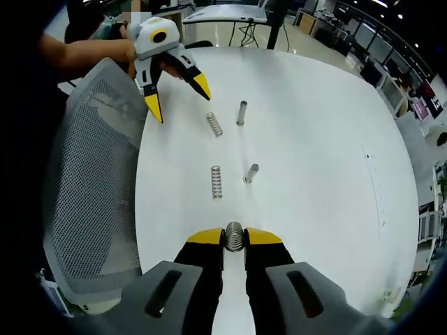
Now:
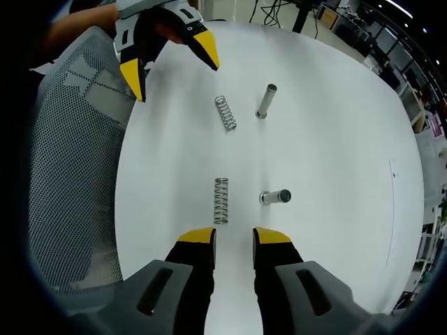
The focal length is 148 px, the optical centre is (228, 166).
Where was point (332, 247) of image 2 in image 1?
[310, 216]
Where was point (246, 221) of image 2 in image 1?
[235, 196]
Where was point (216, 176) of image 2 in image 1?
[211, 166]
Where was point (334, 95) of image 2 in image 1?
[301, 99]
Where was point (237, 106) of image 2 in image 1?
[223, 118]
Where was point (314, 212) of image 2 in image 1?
[287, 188]
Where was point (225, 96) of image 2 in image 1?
[214, 112]
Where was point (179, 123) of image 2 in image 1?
[183, 133]
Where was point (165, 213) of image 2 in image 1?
[176, 196]
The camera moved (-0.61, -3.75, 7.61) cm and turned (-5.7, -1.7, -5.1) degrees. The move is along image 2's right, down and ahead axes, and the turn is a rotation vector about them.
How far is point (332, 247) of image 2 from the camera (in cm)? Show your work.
Match in image 1: (310, 216)
Lens distortion: too large to triangulate
Estimated depth ≈ 15.2 cm
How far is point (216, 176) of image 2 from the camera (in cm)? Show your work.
Match in image 1: (211, 166)
Lens distortion: small
Without the rotation = (211, 166) rotated by (5.7, 1.7, 5.1) degrees = (216, 150)
Disparity in y = 150 - 176 = -26 px
Pixels from centre = 150 - 166 = -16 px
Depth = (focal length × move down - pixels from centre × move ahead) / disparity = (148 × (-3.75) - (-16) × 7.61) / (-26) = (-555 - (-121.76)) / (-26) = -433.24 / (-26) = 16.7 cm
